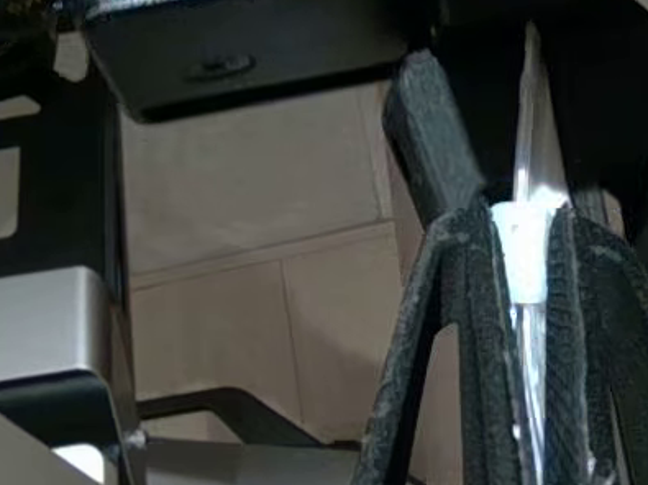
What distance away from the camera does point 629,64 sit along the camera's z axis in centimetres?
13.7

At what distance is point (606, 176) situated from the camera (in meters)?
0.137

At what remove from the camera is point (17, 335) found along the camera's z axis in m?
0.490

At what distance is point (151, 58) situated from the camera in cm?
13.5

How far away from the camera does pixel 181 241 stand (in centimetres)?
132.8

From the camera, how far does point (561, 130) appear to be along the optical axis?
0.446 feet

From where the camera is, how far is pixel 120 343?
0.508m

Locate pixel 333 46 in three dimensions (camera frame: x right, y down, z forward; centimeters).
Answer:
(0.1, -2.6, 14.4)

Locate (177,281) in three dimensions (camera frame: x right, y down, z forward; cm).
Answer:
(-17.4, 4.7, 129.8)

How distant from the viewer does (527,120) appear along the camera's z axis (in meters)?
0.131

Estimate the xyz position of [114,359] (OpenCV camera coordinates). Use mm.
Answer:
(-95, 53, 492)

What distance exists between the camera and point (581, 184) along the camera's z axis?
13.7cm
